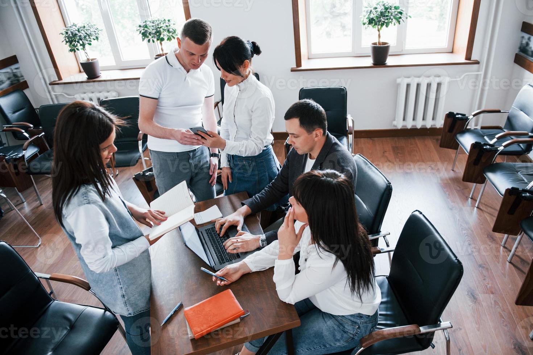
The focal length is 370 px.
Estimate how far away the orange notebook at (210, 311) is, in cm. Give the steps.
Opposite edges: (188, 332), (243, 310)
Physical size parallel to the image plane ~ 23.5 cm
Size in pixels = sqrt((243 - 188)**2 + (332 - 310)**2) = 59 px
Distance = focal length * physical size / size in pixels = 370 * 23.5 / 59 = 147.4 cm
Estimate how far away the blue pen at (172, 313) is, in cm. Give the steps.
Opposite edges: (182, 302), (160, 325)
Physical size parallel to the image plane ~ 12.8 cm
Size in pixels = sqrt((182 - 160)**2 + (325 - 302)**2) = 32 px
Distance = focal length * physical size / size in pixels = 370 * 12.8 / 32 = 148.0 cm
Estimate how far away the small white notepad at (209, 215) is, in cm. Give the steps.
Opposite edges: (194, 220), (219, 210)
Physical size parallel to the image plane ~ 15.3 cm
Size in pixels = sqrt((219 - 194)**2 + (220 - 210)**2) = 27 px
Distance = focal length * physical size / size in pixels = 370 * 15.3 / 27 = 209.7 cm
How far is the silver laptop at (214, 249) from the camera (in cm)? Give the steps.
Opposite edges: (189, 221), (217, 270)
Physical size parallel to the image plane ~ 28.2 cm
Size in pixels = sqrt((217 - 189)**2 + (270 - 221)**2) = 56 px
Distance = focal length * physical size / size in pixels = 370 * 28.2 / 56 = 186.3 cm
